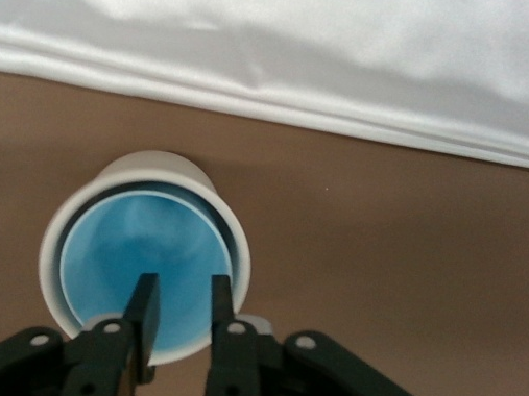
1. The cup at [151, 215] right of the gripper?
no
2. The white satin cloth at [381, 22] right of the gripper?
yes
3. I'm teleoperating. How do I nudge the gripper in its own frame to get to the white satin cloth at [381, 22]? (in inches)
The gripper should go 4.6 inches right, 5.4 inches up and 4.0 inches forward.
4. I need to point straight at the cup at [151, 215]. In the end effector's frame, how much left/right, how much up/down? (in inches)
The in-plane displacement from the gripper axis to the cup at [151, 215] amounts to 1.0 inches left and 0.8 inches up.
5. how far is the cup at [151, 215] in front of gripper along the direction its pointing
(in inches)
3.1 inches more.
